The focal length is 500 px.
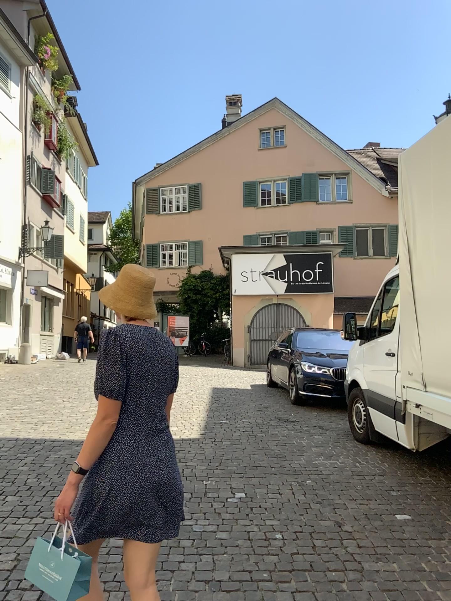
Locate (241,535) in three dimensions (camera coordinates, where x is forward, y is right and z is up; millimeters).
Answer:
(3545, 110, -1672)

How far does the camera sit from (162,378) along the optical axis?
2041 millimetres

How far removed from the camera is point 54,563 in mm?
1796

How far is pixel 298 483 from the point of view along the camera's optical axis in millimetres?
4555

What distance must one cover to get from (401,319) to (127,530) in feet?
11.3

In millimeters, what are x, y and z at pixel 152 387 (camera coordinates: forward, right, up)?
(1991, -293, -352)

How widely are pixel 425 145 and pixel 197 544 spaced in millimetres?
3681

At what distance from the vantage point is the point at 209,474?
4.74 metres

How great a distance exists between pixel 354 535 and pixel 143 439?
2365mm

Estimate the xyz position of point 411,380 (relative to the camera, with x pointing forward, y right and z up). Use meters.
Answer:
(4.51, 1.66, -0.73)

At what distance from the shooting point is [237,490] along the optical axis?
4.36m

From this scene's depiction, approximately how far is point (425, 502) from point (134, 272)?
349 centimetres

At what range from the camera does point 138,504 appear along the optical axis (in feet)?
6.19

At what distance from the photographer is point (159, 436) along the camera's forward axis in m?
2.02

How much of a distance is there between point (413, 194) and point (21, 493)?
4.12 meters

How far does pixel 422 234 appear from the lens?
14.4 ft

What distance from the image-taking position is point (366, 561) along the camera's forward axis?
3225 mm
